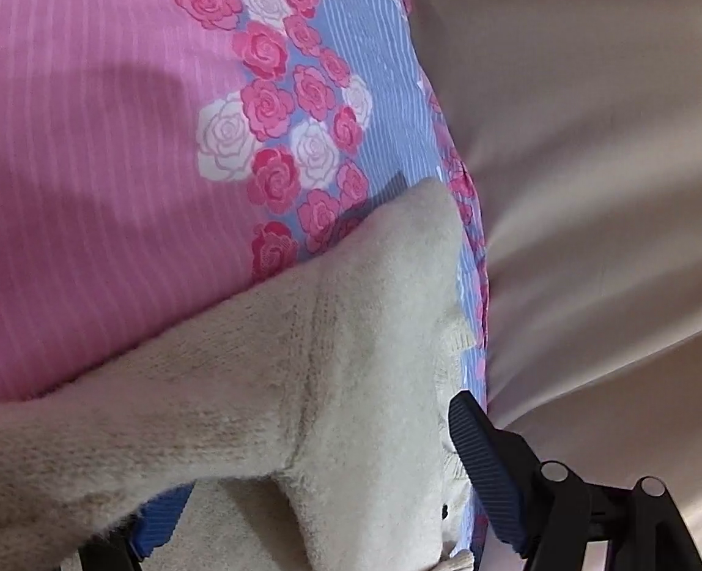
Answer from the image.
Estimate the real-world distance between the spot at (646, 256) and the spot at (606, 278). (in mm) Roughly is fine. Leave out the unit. 65
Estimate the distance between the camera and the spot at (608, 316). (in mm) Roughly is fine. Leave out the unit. 414
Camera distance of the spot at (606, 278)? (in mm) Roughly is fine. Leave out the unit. 405
